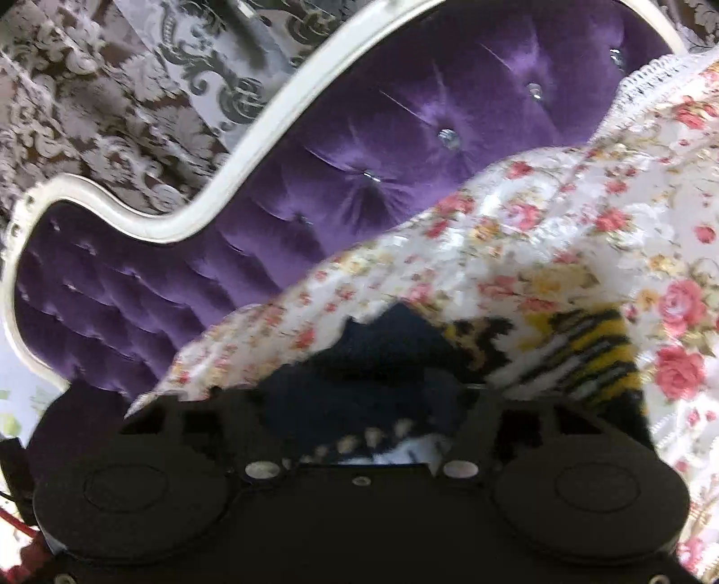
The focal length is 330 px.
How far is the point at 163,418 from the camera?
0.237 ft

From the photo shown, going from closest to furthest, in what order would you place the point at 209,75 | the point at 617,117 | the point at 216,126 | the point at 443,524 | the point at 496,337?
the point at 443,524
the point at 496,337
the point at 617,117
the point at 209,75
the point at 216,126

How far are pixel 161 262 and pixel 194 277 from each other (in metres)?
0.074

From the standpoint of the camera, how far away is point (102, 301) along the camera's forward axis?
49.1 cm

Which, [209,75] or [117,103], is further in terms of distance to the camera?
[117,103]

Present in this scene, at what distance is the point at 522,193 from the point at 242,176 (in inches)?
12.03

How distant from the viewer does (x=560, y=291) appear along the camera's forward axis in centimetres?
14.2

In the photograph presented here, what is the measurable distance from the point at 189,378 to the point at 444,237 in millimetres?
342

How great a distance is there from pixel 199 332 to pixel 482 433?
53.2cm

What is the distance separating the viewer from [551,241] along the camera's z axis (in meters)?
0.168

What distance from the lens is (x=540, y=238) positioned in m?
0.175

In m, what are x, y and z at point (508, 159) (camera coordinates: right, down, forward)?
(0.117, -0.110, 0.239)

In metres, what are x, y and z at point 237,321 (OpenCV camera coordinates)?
(-0.162, 0.034, 0.407)

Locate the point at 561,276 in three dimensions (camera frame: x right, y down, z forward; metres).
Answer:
(0.099, -0.010, 0.148)

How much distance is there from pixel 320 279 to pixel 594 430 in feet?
0.863

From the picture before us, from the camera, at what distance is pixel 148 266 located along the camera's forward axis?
47.2 centimetres

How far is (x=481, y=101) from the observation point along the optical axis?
0.769 feet

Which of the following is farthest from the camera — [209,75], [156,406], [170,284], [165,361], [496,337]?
[165,361]

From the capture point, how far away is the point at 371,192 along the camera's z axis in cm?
30.8

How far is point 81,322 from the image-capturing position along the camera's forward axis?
0.492 m

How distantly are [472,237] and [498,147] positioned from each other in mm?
102

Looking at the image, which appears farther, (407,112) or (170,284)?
(170,284)
